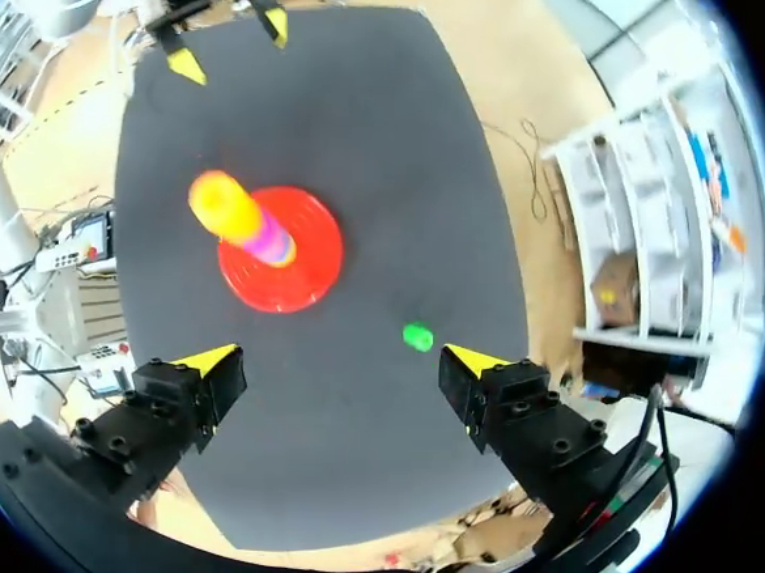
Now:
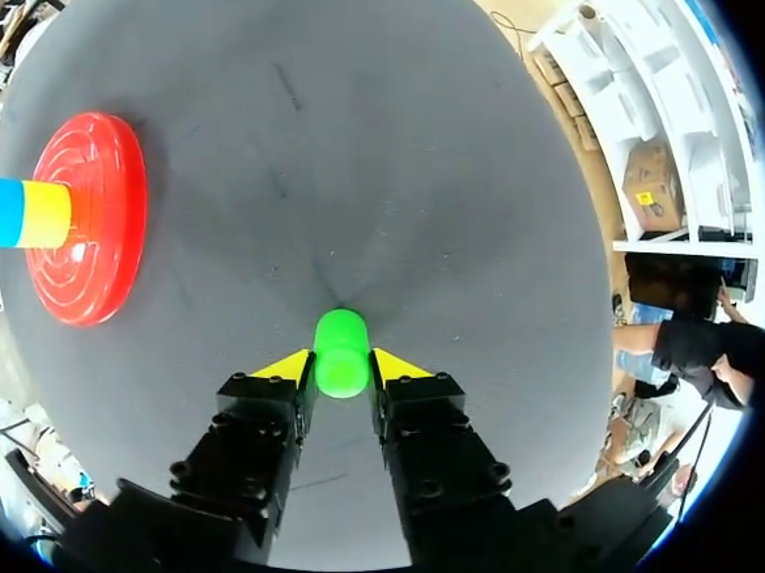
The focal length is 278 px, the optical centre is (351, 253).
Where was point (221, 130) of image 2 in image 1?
[384, 242]
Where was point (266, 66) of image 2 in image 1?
[407, 217]
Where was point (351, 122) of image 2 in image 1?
[434, 256]
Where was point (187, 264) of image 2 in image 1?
[356, 295]
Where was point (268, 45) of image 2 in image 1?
[409, 204]
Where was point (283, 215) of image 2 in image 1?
[402, 286]
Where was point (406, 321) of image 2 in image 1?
[434, 335]
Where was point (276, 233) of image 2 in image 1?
[398, 292]
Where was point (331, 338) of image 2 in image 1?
[421, 331]
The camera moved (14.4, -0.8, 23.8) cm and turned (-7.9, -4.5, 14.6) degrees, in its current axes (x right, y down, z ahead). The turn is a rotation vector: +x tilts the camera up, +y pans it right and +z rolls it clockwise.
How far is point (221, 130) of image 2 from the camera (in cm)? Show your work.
Same point in image 1: (384, 242)
Lens distortion: too large to triangulate
Depth by eye ~ 14.4 cm
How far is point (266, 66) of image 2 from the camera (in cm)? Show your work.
Same point in image 1: (407, 217)
Lens distortion: too large to triangulate
Depth by eye ~ 14.3 cm
